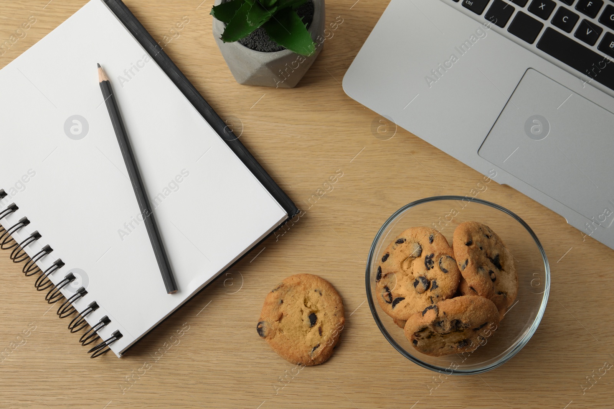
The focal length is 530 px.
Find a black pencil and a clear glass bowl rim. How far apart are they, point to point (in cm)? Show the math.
Black pencil: pixel (138, 183), depth ≈ 39.4 cm
Clear glass bowl rim: pixel (518, 344), depth ≈ 36.6 cm
Difference in the image plane ≈ 29.6 cm
Depth difference = 39.4 − 36.6 = 2.8 cm
Straight-line distance = √(difference in the image plane² + depth difference²) = √(29.6² + 2.8²) = 29.7 cm
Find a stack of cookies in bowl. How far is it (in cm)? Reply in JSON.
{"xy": [447, 286], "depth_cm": 34.4}
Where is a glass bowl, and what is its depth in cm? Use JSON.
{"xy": [525, 270], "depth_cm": 37.9}
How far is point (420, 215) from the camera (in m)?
0.391
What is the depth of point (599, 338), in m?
0.389
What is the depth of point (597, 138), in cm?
37.5
